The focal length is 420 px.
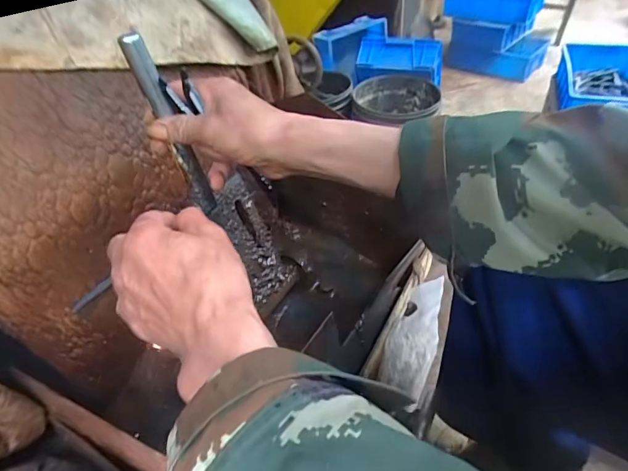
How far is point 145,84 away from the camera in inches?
14.40

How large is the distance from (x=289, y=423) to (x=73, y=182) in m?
0.325

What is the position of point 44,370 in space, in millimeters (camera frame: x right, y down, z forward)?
(-259, 130, 408)

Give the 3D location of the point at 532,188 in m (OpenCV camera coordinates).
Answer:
(0.147, -0.031, 0.284)

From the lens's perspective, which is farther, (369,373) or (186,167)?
(369,373)

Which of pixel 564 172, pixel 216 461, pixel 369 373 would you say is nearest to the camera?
pixel 216 461

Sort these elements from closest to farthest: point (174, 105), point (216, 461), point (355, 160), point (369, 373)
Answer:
point (216, 461) < point (355, 160) < point (174, 105) < point (369, 373)

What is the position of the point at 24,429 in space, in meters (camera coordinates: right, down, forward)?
(-0.290, 0.194, 0.425)

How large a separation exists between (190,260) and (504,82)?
272.7 cm

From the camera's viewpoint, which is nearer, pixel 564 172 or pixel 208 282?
pixel 208 282

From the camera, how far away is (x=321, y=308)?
0.596m

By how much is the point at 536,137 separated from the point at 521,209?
4.9 cm

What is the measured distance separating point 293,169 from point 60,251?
233 mm

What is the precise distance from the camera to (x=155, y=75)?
0.361 m

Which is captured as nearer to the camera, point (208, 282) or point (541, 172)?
point (208, 282)

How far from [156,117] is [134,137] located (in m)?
0.079

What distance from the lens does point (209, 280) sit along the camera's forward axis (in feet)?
0.823

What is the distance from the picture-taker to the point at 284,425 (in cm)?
18.5

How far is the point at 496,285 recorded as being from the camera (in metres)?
0.348

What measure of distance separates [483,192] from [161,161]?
35.1 cm

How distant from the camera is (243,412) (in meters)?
0.192

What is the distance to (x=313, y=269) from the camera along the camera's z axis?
0.605 metres

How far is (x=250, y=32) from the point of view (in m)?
0.563
